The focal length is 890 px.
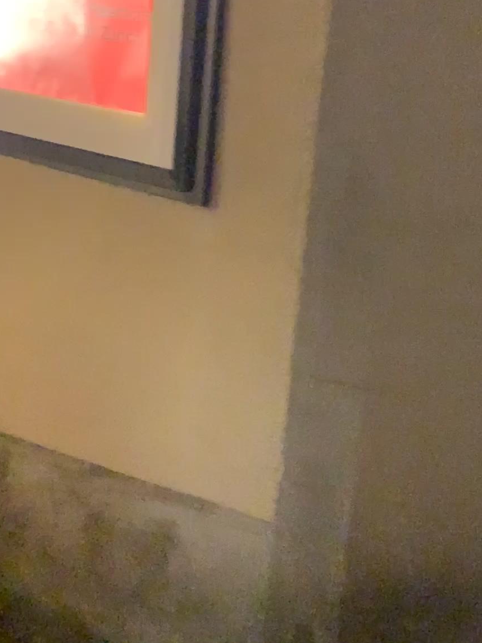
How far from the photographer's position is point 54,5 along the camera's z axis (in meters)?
1.87

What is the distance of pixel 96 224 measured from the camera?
1745 millimetres

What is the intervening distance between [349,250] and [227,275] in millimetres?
245

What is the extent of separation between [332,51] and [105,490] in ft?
3.36

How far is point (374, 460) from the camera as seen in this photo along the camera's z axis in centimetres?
147

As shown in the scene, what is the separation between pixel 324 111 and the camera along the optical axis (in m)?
1.32

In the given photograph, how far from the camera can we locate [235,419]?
5.15 feet

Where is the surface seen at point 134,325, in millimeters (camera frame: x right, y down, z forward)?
(-200, 7, 1711)

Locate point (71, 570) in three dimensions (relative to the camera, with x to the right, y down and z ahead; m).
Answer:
(-0.36, 0.53, 2.00)

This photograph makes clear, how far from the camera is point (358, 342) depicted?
1405 millimetres

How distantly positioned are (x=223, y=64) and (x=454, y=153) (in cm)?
40

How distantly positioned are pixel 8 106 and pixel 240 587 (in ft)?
3.43

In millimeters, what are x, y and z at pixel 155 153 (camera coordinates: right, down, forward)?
(-148, -292, 1543)

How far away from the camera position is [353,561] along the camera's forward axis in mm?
1530

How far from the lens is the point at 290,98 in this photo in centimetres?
136

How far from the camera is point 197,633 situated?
174cm
